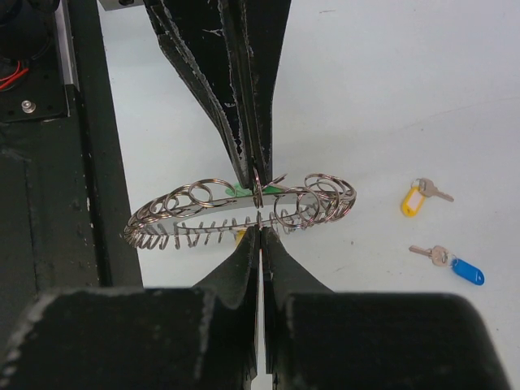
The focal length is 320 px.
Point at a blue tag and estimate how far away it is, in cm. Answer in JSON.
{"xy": [463, 268], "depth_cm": 39.9}
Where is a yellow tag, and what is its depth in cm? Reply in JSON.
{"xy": [412, 203], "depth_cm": 40.9}
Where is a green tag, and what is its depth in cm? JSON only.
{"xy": [271, 190], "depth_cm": 14.8}
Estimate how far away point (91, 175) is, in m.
0.365
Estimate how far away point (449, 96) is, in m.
0.465
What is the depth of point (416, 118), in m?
0.447
